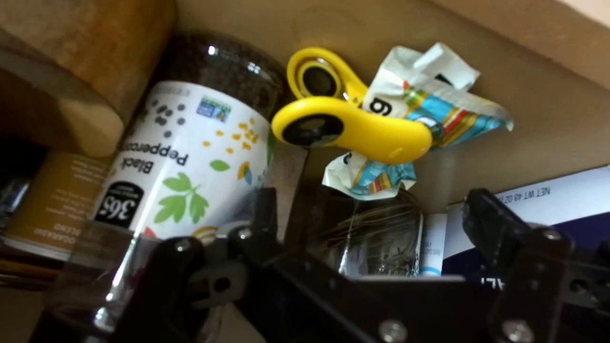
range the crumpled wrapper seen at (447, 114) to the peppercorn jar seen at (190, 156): 4.2 in.
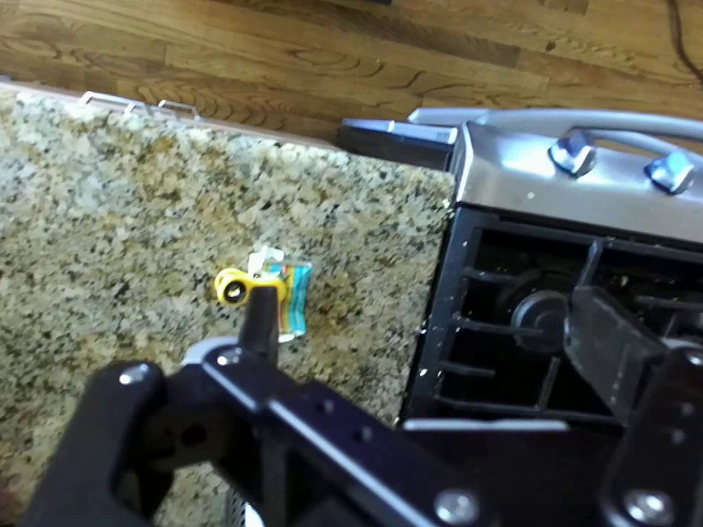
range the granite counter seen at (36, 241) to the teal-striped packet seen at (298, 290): 10.7 in.
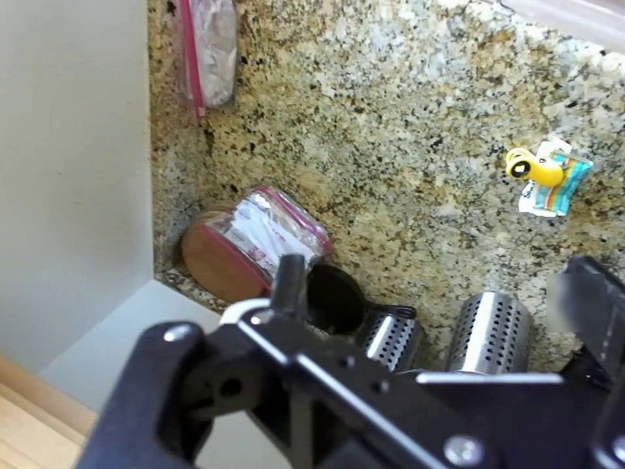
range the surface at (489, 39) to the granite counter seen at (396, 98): 5.7 in.
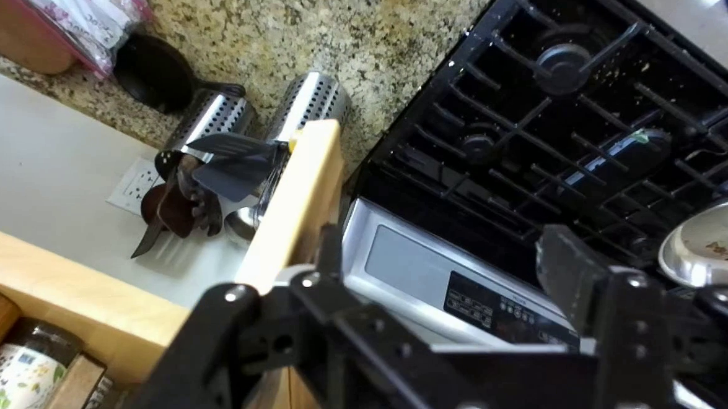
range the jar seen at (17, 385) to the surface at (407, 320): 20.8 in.
